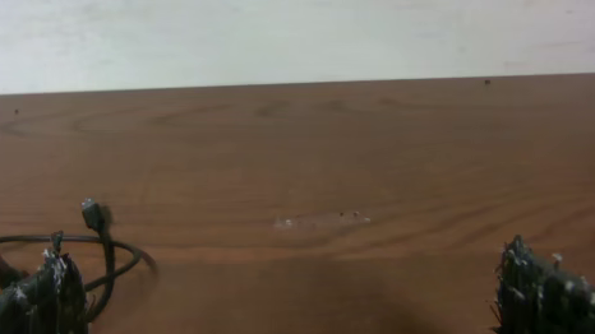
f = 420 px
| more distant of the point at (98, 221) / the point at (277, 27) | The point at (277, 27) |
| the point at (387, 119) vs the point at (365, 328) closest | The point at (365, 328) |
| Euclidean distance the point at (277, 27) to the point at (387, 119) | 20.0cm |
| nearer of the point at (567, 107) and the point at (23, 203) | The point at (23, 203) |
| measured depth of the point at (194, 27) | 55.6cm |
